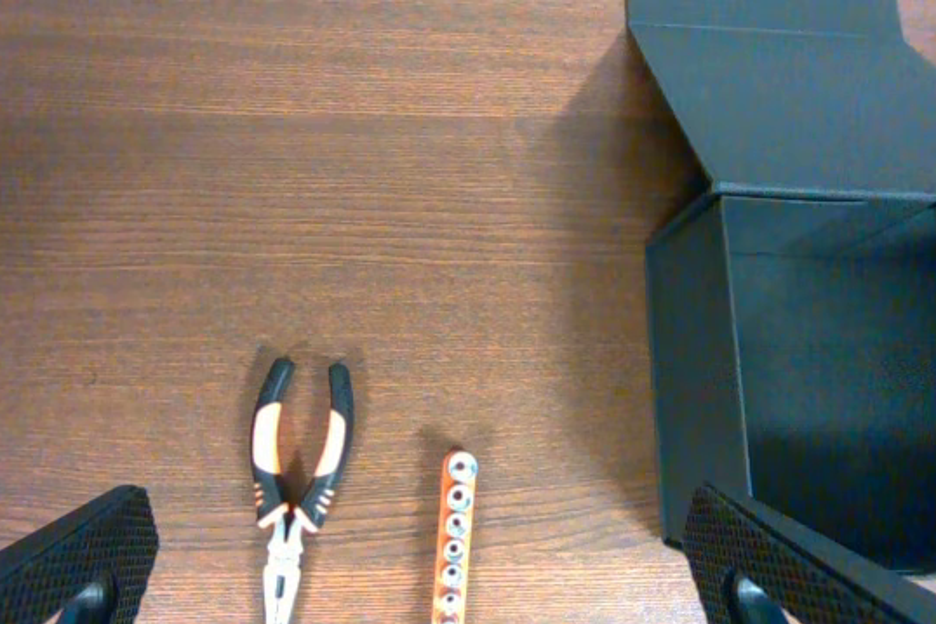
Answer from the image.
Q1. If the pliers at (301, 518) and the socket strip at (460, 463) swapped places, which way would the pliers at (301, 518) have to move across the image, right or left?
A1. right

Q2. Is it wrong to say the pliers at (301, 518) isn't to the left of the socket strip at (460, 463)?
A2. yes

